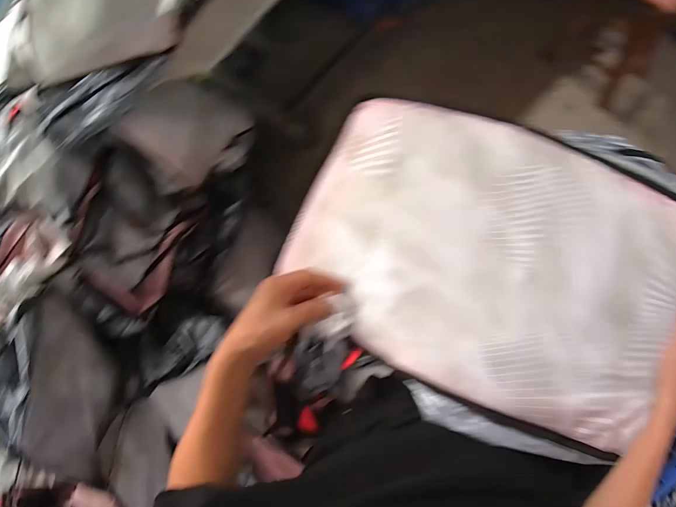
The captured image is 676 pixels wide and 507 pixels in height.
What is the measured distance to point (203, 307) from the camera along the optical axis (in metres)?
0.895

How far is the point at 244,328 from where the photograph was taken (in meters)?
0.384

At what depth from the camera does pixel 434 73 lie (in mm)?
1068

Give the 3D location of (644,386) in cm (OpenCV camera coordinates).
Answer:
(36.6, 16.0, 29.4)

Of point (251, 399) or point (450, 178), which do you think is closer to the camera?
point (450, 178)

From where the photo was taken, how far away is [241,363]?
37.8 centimetres

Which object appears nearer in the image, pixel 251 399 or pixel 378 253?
pixel 378 253

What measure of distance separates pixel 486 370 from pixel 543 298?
0.104m

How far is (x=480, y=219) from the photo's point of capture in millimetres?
384

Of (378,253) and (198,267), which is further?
(198,267)

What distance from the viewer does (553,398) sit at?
33.1cm

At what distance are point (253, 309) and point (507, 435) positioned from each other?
330 mm

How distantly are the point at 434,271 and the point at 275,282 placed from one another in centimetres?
18.5

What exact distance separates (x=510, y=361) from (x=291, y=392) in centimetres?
81.9

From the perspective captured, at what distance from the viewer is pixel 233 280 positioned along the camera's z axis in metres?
0.955

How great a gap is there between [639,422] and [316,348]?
2.901ft

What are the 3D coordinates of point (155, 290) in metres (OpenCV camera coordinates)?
(-0.458, 0.083, 0.810)

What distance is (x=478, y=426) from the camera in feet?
1.162

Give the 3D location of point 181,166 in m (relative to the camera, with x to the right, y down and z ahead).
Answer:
(-0.333, -0.182, 0.690)

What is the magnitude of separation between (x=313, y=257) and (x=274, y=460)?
0.715m

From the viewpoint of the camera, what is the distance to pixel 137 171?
742 mm
